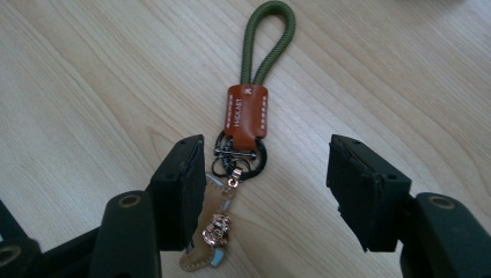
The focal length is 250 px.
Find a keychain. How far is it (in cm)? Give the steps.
Position in the image: (241, 153)
Edges: (221, 132), (264, 145)
Apparent size = sqrt((264 - 221)^2 + (145 - 132)^2) = 45 px
True size ≈ 2.7 cm
Depth = focal length * true size / apparent size = 250 * 2.7 / 45 = 15.0 cm
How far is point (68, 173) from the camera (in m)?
0.16
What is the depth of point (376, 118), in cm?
16.0
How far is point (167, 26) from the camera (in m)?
0.18
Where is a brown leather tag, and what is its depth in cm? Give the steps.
Position in the image: (246, 118)
Edges: (246, 85), (246, 150)
Apparent size = 150 - 85 = 65 px
True size ≈ 3.9 cm
Depth = focal length * true size / apparent size = 250 * 3.9 / 65 = 15.0 cm
